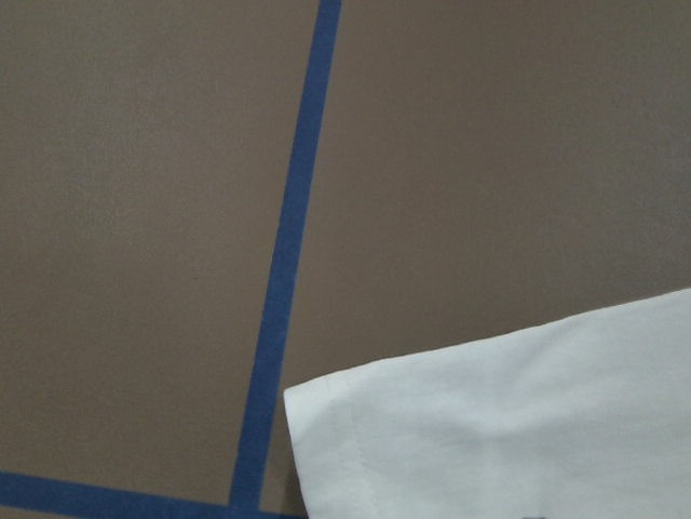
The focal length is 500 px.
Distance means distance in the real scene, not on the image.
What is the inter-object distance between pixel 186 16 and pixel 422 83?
11.1 centimetres

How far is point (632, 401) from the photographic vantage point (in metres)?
0.165

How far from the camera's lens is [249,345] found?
0.584 ft

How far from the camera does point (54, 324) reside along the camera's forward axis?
0.183m

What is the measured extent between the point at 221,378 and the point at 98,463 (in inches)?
1.88

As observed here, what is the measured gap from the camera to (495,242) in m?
0.188

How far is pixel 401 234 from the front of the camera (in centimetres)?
19.0

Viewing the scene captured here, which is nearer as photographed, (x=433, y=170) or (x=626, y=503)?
(x=626, y=503)

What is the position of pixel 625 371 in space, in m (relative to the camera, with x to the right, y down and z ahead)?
(0.094, 0.037, 0.169)

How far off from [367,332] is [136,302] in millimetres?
85

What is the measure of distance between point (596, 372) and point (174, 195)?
16.7 cm

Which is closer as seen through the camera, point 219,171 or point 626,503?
point 626,503

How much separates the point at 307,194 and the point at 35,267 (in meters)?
0.107

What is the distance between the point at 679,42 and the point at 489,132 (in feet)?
0.320

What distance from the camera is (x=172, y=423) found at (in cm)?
17.0

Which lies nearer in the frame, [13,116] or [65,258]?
[65,258]

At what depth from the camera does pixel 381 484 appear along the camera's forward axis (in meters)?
0.158

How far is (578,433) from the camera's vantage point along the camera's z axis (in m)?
0.162

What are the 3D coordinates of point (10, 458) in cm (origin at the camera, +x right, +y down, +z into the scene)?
(-11.3, 6.6, 16.7)

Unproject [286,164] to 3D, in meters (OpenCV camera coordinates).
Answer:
(-0.024, -0.039, 0.201)

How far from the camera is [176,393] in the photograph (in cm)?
17.3

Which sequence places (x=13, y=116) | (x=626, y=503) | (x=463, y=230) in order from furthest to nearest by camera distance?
(x=13, y=116)
(x=463, y=230)
(x=626, y=503)

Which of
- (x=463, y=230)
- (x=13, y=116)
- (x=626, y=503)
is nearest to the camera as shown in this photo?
(x=626, y=503)
